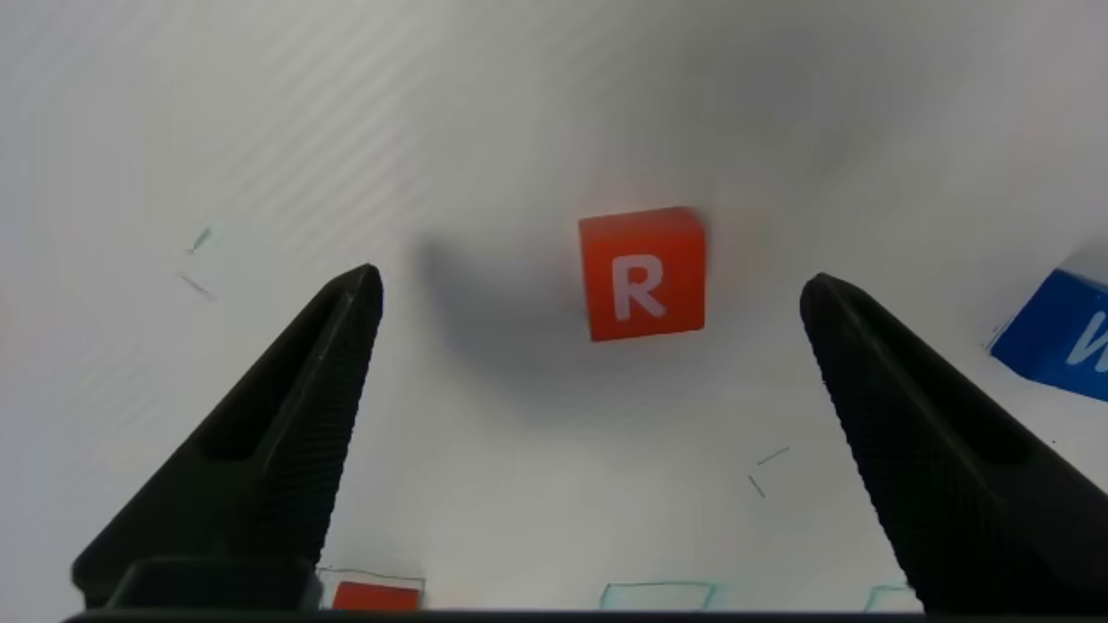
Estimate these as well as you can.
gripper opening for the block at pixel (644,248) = 30 millimeters.
